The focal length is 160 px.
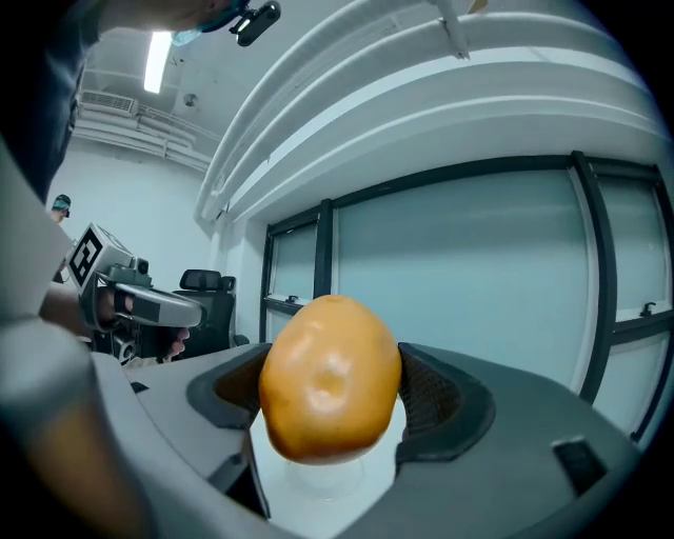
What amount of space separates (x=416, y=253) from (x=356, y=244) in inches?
16.59

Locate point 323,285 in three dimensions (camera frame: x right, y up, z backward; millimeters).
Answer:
(-75, -143, -1156)

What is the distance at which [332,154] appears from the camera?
89.6 cm

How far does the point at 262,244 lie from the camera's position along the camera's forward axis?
1.800 meters

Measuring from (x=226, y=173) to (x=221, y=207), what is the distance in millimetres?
1031

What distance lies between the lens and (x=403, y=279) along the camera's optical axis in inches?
34.69

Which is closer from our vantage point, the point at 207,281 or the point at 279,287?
the point at 207,281

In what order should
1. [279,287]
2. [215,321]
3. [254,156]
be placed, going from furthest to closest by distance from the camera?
[279,287] → [215,321] → [254,156]

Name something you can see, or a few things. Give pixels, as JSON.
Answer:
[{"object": "food", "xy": [328, 377]}, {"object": "plate", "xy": [328, 471]}]

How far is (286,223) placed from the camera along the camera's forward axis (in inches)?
63.37

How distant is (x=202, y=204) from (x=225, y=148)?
120.8cm

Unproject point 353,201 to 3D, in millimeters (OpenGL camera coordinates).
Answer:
(145, 488, -1140)

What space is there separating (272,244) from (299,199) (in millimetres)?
797

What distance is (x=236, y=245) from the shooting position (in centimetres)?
181.6

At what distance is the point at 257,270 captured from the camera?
1.742m

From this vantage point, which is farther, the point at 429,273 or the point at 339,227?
the point at 339,227

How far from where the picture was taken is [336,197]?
1.196m

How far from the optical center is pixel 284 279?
64.78 inches
